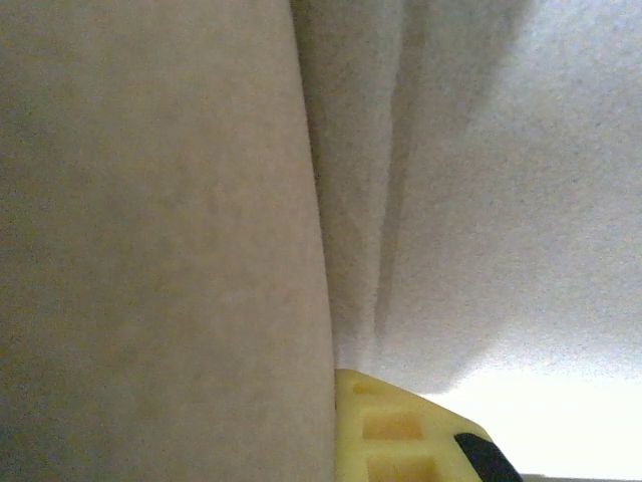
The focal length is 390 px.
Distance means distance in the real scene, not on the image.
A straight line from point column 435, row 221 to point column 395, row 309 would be 1.1 inches long.
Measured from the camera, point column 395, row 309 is 4.0 inches away.
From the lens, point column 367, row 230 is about 3.5 inches away.
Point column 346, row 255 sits 3.6 inches from the camera.
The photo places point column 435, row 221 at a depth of 3.4 inches.
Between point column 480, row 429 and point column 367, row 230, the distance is 1.7 inches.
